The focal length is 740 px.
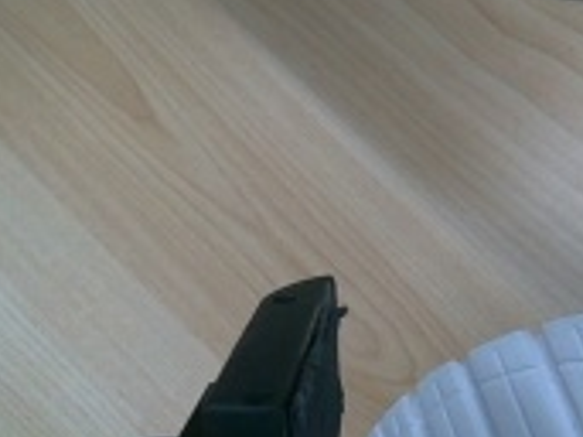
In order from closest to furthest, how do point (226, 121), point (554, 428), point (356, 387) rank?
point (554, 428) < point (356, 387) < point (226, 121)

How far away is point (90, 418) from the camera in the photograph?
0.232 meters

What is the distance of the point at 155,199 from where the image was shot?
0.250 metres

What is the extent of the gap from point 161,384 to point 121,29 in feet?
0.397

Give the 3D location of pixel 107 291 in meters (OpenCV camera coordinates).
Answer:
(-0.056, 0.023, 0.243)

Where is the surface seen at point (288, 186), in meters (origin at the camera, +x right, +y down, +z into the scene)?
(0.000, -0.010, 0.246)

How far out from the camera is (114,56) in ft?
0.875

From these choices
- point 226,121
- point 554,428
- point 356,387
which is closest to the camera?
point 554,428

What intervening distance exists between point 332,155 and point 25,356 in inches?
4.46

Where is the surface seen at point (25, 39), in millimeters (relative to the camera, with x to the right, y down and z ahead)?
(-86, -59, 272)

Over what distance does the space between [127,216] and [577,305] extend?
5.77 inches

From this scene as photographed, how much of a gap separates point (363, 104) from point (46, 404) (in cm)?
13.7

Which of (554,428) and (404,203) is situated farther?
(404,203)

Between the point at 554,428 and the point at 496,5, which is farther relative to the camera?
the point at 496,5

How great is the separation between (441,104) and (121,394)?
0.453 feet

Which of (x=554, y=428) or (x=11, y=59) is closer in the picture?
(x=554, y=428)

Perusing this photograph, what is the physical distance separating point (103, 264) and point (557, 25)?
0.172m

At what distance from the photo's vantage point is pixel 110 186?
0.830 ft

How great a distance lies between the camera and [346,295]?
0.234 m

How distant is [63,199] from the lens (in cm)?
25.3

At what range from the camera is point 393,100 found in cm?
25.1

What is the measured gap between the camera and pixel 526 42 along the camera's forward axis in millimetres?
252

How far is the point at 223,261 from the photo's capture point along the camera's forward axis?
0.241 m
